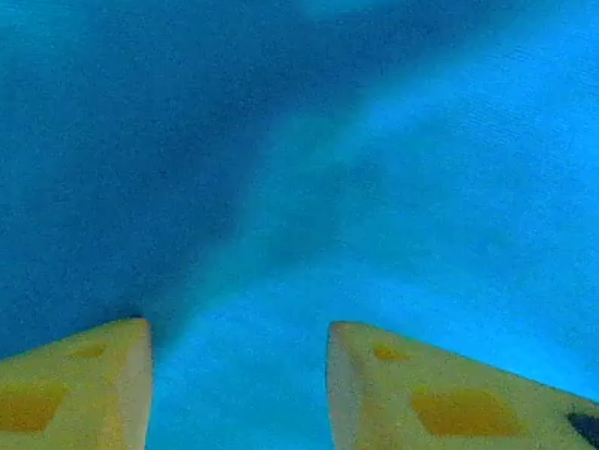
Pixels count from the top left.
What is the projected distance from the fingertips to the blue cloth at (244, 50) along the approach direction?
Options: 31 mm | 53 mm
31 mm
